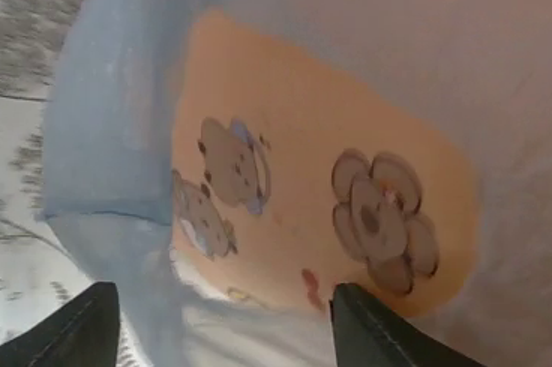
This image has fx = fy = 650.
If I push the cartoon animal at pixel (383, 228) from its left side, will it move toward the centre or away from the centre of the photo? Answer: away from the centre
A hand reaching in from which edge of the photo is more likely to knock the cartoon animal, right or left? Answer: right
